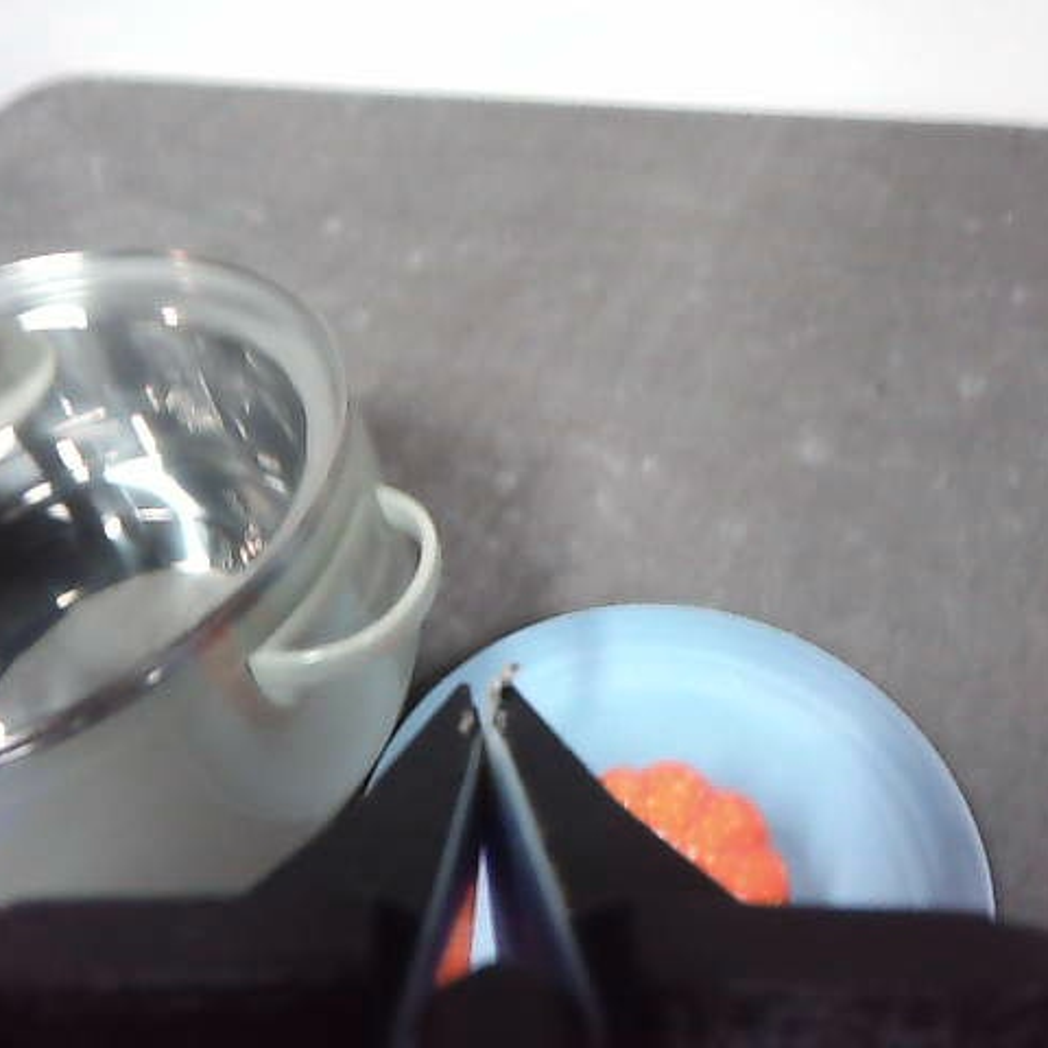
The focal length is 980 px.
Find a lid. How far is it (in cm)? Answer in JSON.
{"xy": [184, 442], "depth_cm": 41.1}
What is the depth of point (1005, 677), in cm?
36.9
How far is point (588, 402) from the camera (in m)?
0.510
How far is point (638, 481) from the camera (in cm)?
46.6
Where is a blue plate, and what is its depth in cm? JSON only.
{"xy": [721, 693], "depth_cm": 37.3}
